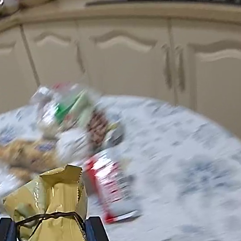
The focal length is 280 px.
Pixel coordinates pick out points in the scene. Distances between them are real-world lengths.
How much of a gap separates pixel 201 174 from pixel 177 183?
0.030m

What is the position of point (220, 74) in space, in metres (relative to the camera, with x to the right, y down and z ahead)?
(0.302, -0.138, 0.780)

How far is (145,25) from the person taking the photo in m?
0.860

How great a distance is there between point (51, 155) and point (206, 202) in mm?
181

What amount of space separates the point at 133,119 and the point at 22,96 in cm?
111.3

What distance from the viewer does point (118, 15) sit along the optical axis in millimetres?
904

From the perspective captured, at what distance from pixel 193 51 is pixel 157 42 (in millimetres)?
124

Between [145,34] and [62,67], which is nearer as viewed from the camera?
[145,34]

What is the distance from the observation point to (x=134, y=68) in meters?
0.987

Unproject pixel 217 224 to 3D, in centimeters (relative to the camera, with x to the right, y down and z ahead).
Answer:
(9.5, 9.1, 23.6)

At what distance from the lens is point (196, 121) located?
1.275 feet

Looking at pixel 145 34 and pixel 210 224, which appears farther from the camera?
pixel 145 34

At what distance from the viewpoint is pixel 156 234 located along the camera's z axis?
23.7cm

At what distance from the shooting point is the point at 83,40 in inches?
42.00

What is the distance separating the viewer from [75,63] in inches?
46.18

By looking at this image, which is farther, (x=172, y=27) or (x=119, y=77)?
(x=119, y=77)

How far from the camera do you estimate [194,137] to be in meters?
0.356

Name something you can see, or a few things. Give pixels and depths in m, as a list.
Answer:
- red-and-white packet [110, 189]: 0.268 m
- surface run cream cabinets [225, 70]: 0.761 m
- yellow snack bag [18, 153]: 0.330 m
